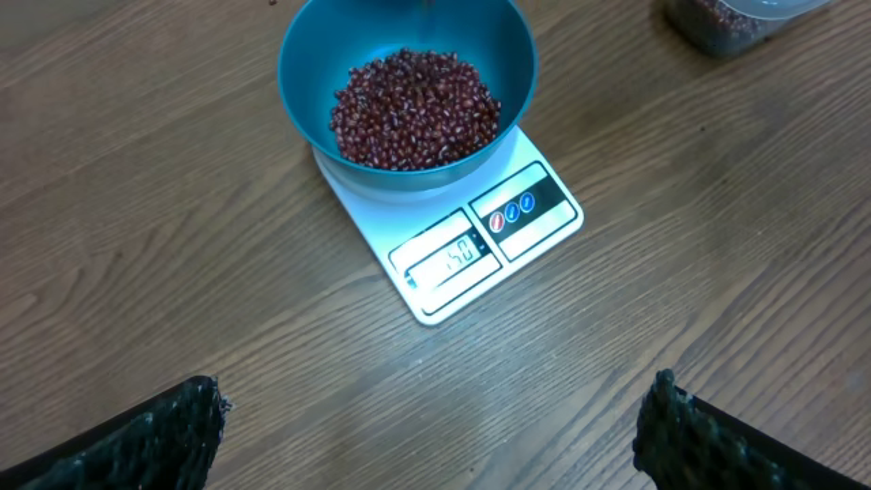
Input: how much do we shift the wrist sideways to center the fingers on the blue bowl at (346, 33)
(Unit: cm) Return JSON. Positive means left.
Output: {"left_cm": 6.7}
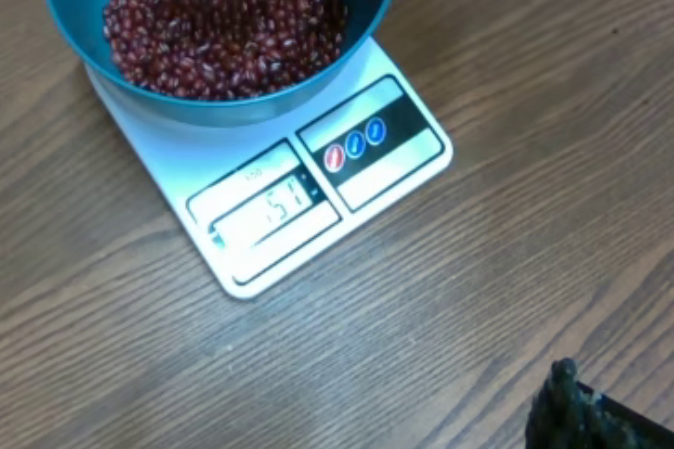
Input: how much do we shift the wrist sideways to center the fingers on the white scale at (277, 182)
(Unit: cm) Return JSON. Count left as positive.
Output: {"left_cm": -1.4}
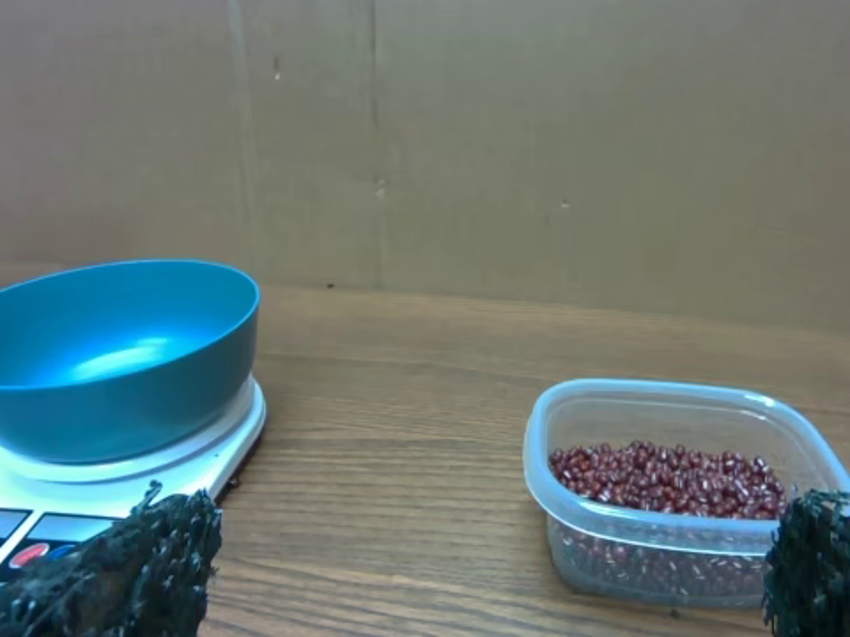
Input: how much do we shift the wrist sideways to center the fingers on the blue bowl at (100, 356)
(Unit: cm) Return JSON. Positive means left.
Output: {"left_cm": 27.8}
